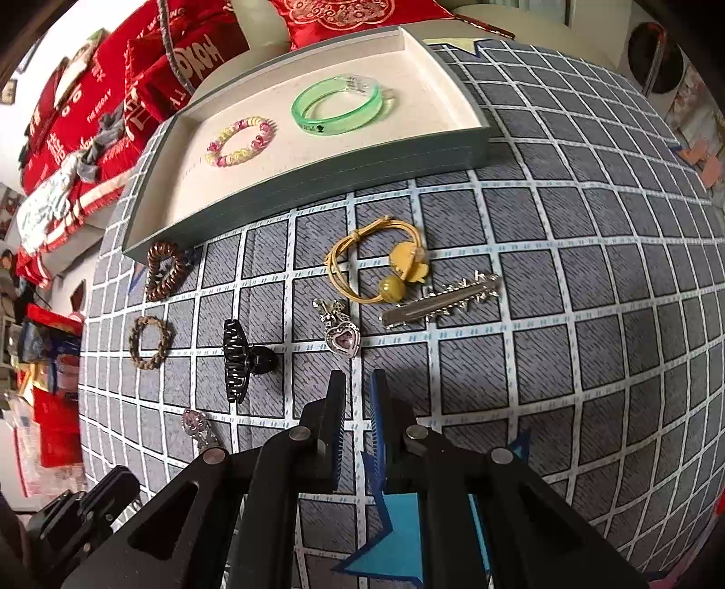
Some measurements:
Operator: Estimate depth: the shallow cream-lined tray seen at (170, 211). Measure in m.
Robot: 0.214 m.
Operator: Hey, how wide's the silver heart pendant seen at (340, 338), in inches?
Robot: 0.8 in.
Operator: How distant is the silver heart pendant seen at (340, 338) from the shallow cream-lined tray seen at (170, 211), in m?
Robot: 0.215 m.
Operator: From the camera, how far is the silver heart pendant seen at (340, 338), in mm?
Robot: 145 mm.
